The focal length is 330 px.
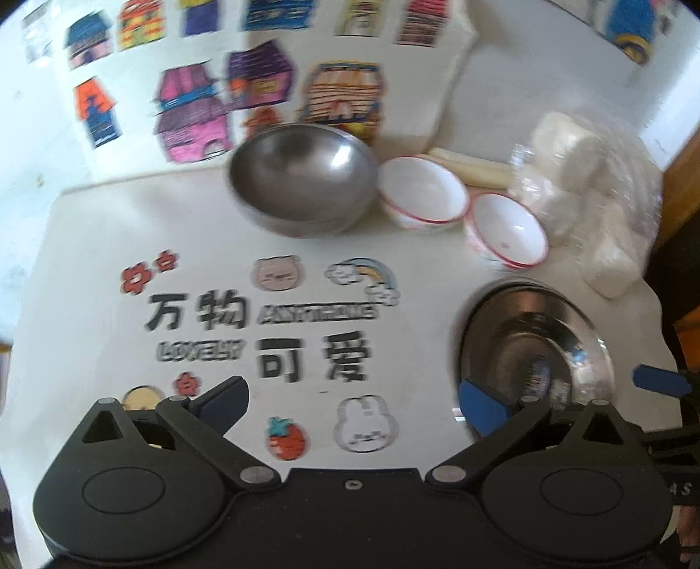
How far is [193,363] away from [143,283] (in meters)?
0.086

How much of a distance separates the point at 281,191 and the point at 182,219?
0.099 m

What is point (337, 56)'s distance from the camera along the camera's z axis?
0.728ft

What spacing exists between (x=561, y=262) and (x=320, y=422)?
1.007 feet

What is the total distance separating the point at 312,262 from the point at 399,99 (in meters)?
0.180

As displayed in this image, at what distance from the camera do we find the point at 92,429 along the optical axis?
6.4cm

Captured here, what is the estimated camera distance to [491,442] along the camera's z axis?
2.73 inches

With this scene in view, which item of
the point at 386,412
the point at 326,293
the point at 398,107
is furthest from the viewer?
the point at 398,107

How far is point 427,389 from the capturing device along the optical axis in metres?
0.231

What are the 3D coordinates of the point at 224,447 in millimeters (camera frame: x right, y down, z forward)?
(-30, 34, 67)

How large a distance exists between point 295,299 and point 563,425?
0.207 metres

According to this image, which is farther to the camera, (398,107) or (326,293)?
(398,107)

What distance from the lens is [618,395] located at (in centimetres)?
24.8

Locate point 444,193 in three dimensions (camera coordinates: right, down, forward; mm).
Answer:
(89, -105, 299)

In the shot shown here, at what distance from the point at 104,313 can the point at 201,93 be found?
208mm

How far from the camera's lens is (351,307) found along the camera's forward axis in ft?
0.833

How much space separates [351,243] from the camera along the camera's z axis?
0.282 m

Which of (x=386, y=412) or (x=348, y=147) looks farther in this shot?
(x=348, y=147)

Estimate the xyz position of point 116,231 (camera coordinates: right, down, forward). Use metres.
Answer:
(-0.226, -0.067, 0.248)

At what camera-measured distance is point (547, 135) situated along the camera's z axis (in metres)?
0.242

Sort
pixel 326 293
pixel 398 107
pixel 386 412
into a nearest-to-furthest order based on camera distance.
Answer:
pixel 386 412, pixel 326 293, pixel 398 107

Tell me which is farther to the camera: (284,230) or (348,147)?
(348,147)

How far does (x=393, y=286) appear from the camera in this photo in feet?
0.881
